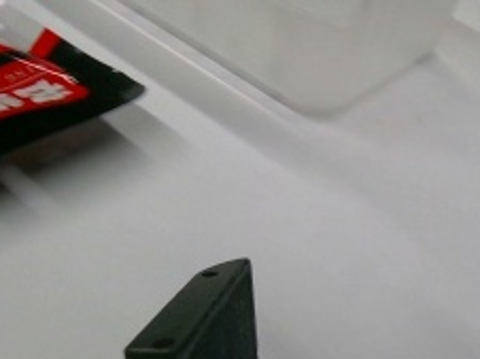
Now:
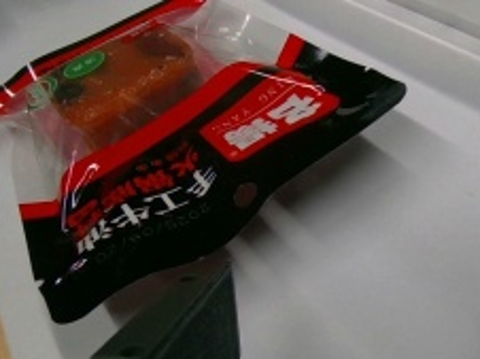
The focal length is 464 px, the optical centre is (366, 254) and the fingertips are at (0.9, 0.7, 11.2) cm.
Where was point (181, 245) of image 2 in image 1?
out of view
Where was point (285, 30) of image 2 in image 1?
[41, 24]
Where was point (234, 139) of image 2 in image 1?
out of view
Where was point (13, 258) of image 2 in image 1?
out of view
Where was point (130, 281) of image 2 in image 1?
out of view
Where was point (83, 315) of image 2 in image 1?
out of view
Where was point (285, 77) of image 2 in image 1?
[36, 64]
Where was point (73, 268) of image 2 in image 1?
out of view
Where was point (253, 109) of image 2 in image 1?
out of view
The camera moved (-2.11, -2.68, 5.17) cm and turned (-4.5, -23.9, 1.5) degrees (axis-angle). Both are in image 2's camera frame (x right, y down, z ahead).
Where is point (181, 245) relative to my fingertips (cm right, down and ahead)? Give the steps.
In image 1: out of view, so can't triangulate
Estimated depth ≈ 12.9 cm
Right of the camera = (x - centre x) * depth / focal length = (181 - 366) * 12.9 / 464 = -5.1 cm
Down from the camera = (y - centre y) * depth / focal length = (245 - 254) * 12.9 / 464 = -0.3 cm
From the fingertips = (right, down, depth) - fingertips = (-5.1, -0.3, 12.9) - (0.9, 0.7, 11.2) = (-6.0, -1.0, 1.7) cm
Between the fingers? no
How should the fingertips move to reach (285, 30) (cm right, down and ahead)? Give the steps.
In image 1: (41, 24)
Lens distortion: small, but the point shifts too little to triangulate reliably
Estimated depth ≈ 20.1 cm
Right of the camera = (x - centre x) * depth / focal length = (285 - 366) * 20.1 / 464 = -3.5 cm
Down from the camera = (y - centre y) * depth / focal length = (30 - 254) * 20.1 / 464 = -9.7 cm
From the fingertips = (right, down, depth) - fingertips = (-3.5, -9.7, 20.1) - (0.9, 0.7, 11.2) = (-4.4, -10.4, 8.9) cm
Between the fingers? no
